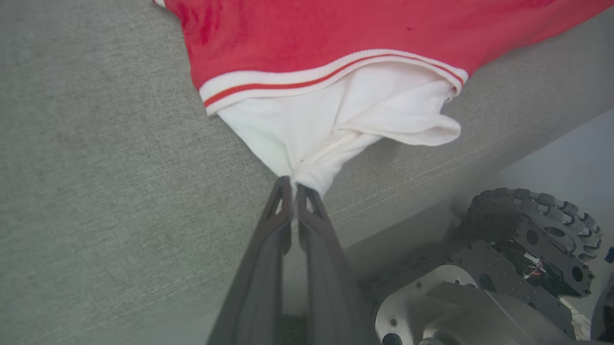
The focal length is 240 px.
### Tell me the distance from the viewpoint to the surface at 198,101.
Approximately 14.2cm.

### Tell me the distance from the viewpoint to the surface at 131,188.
Approximately 13.0cm.

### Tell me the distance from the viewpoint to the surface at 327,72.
Approximately 14.4cm.

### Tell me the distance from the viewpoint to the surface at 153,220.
Approximately 13.3cm.

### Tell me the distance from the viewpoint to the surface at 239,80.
Approximately 13.6cm.

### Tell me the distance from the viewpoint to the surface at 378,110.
Approximately 14.4cm.

